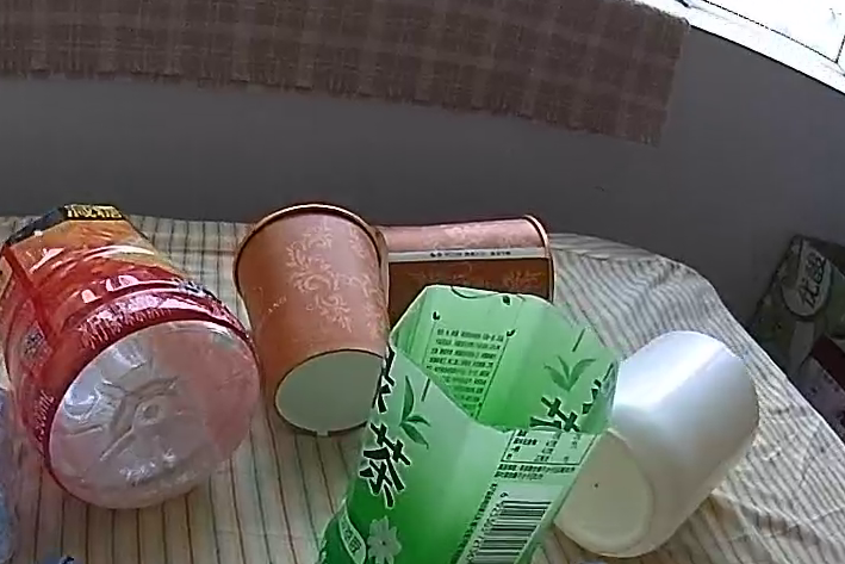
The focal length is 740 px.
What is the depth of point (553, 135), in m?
0.584
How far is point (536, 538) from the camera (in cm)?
18.3
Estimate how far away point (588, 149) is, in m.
0.600
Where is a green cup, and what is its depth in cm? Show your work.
Pixel: (461, 550)
Endpoints: (359, 456), (551, 522)
Size in the image = √((551 - 359)² + (522 - 456)²) = 203 px
Actual size ≈ 5.3 cm
Depth = focal length · actual size / size in the image = 740 · 5.3 / 203 = 19.3 cm
